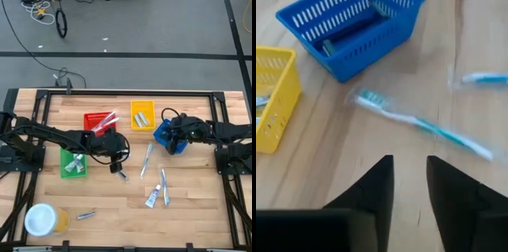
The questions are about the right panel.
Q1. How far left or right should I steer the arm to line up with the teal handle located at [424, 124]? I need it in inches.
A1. Roughly 1.0 in to the right for the teal handle located at [424, 124].

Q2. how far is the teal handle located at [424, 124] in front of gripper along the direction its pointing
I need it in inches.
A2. About 5.4 in along the axis.

